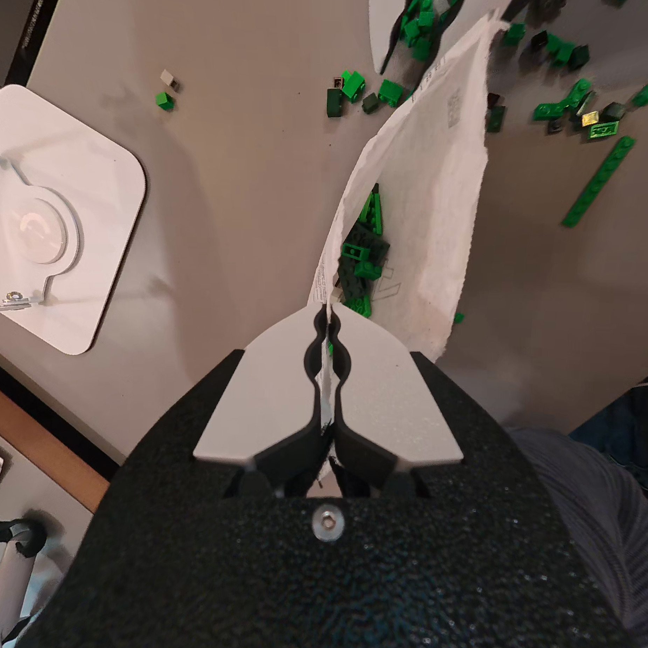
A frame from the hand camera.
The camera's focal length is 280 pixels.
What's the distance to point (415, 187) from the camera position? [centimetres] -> 15.2
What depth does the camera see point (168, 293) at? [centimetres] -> 28.5
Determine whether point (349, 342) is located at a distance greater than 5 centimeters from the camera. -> yes
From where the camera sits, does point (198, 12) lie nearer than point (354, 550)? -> no
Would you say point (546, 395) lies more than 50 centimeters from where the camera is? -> no
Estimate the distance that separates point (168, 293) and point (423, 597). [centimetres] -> 30.6
